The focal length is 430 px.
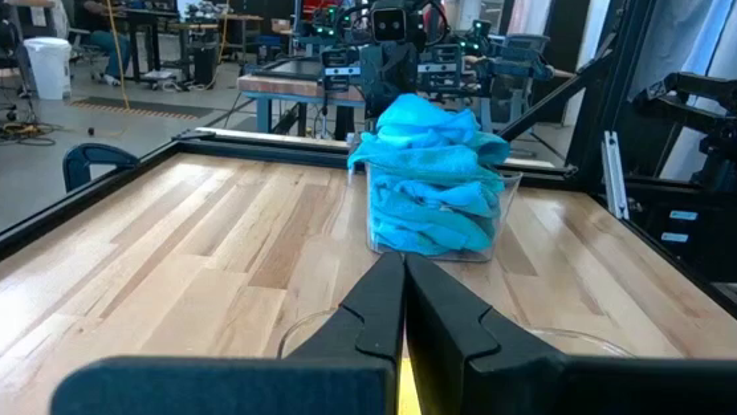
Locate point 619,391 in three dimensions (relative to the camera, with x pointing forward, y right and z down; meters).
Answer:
(0.036, 0.021, 0.015)

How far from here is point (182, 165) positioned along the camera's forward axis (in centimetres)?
69.9

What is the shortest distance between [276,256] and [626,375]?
1.471ft

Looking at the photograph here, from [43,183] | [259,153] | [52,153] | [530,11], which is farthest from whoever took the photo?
[530,11]

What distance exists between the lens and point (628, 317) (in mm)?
419

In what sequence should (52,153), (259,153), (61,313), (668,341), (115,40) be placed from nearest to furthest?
(61,313)
(668,341)
(259,153)
(52,153)
(115,40)

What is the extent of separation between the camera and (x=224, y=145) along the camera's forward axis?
30.35 inches

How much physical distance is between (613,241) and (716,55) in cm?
242.4

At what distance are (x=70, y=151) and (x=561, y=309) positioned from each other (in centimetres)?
66.2

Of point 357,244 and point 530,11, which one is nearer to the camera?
point 357,244

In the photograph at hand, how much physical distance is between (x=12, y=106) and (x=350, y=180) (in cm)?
455.6

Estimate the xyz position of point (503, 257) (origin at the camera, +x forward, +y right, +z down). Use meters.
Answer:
(0.509, 0.159, 0.059)

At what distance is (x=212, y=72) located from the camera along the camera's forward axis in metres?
5.110

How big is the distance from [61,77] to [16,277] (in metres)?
5.313

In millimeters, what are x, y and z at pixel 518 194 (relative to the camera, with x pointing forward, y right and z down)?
(719, 252, -22)

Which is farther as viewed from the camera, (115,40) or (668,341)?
(115,40)

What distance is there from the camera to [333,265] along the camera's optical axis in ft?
1.505

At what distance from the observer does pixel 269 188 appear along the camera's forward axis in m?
0.643

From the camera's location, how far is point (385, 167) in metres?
0.454

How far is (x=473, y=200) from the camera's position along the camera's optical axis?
1.488 ft

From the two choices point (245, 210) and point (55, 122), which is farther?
point (55, 122)

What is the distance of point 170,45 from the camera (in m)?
5.218

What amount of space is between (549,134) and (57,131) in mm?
4704
